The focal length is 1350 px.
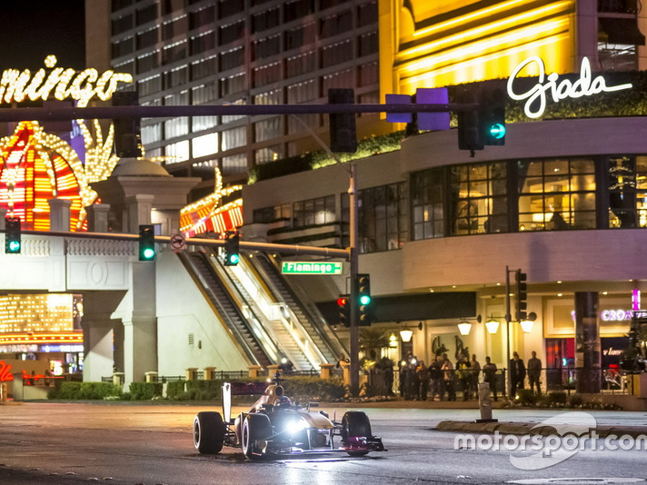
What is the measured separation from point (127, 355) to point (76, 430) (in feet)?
106

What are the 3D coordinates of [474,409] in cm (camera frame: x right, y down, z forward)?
(428, 472, 3821)

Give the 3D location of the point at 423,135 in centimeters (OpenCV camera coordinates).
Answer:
(375, -403, 5092)

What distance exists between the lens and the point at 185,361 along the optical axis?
58061 millimetres

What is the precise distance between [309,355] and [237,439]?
32.8 m

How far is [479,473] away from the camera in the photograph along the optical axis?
16523 millimetres

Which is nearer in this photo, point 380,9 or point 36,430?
point 36,430

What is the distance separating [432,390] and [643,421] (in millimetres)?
15999

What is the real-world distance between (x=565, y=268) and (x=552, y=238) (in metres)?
1.17

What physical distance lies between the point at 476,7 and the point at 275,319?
15605 millimetres

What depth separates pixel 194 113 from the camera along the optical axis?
68.3ft

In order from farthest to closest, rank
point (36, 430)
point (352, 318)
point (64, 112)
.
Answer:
1. point (352, 318)
2. point (36, 430)
3. point (64, 112)

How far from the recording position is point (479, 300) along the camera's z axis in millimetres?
53668

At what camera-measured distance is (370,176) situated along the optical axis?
5696 cm

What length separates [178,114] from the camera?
67.8 feet

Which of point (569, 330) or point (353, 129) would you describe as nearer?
point (353, 129)

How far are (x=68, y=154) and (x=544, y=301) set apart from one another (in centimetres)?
2628

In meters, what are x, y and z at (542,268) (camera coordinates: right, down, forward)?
(7.82, 0.92, 48.12)

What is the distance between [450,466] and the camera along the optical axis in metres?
17.6

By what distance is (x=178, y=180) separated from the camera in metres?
63.7

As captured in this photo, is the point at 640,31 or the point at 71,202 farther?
the point at 71,202

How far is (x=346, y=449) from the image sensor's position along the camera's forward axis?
18708 millimetres

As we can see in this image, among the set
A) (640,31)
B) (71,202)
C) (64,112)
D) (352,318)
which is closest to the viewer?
(64,112)
